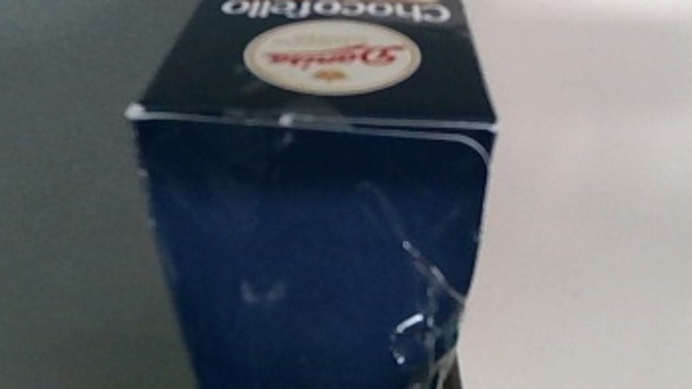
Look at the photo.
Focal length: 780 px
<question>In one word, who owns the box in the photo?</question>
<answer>Unknown</answer>
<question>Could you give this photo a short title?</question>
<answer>Dark blue Chocofello box</answer>
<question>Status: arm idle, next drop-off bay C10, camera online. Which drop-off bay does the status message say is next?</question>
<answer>Bay C10</answer>
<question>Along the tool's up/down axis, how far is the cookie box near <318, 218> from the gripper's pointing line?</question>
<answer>2.1 inches up</answer>
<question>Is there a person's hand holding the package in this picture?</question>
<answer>No, there is no hand in view.</answer>
